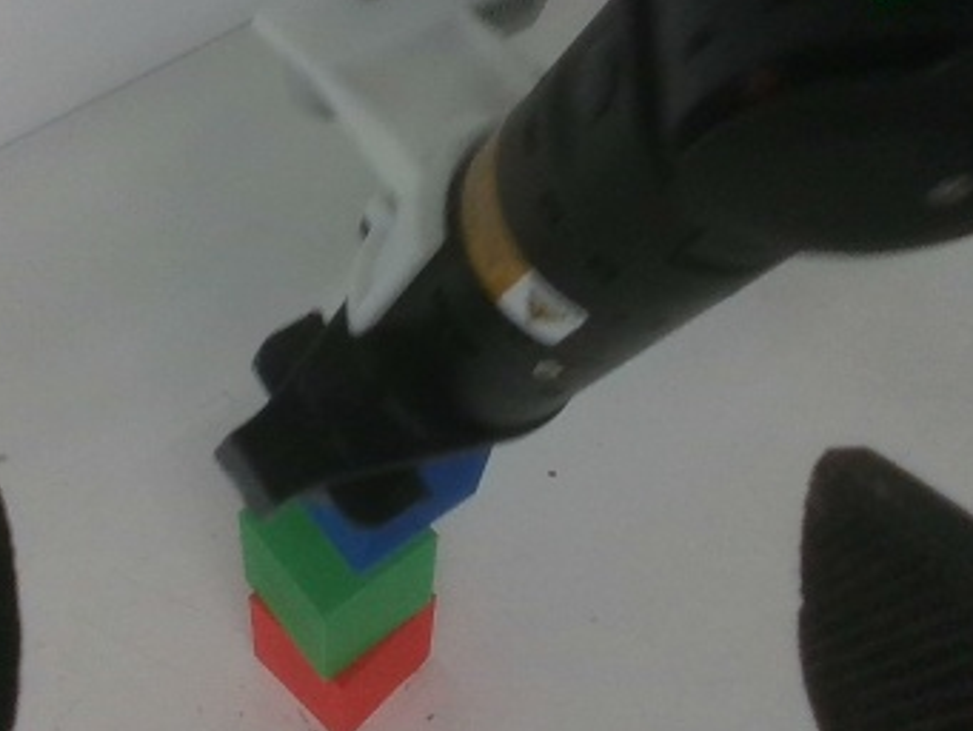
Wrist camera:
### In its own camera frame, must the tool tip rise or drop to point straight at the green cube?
down

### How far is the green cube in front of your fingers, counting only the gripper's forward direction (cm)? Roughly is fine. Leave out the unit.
25

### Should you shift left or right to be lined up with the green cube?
left

